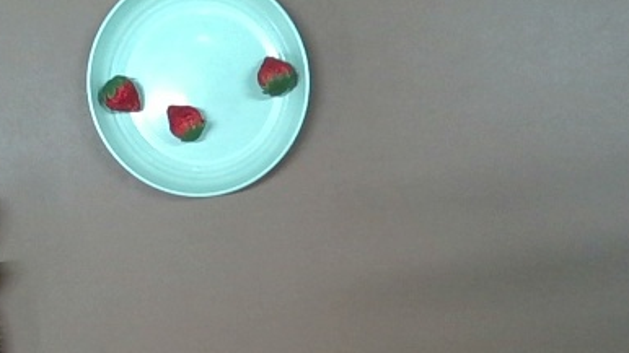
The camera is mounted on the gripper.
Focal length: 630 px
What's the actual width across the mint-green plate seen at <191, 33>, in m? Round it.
Approximately 0.20 m.
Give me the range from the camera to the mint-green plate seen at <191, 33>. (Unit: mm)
Approximately 572 mm.
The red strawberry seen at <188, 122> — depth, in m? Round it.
Approximately 0.56 m.
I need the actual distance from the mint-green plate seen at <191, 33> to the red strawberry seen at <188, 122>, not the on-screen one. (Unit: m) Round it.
Approximately 0.09 m.
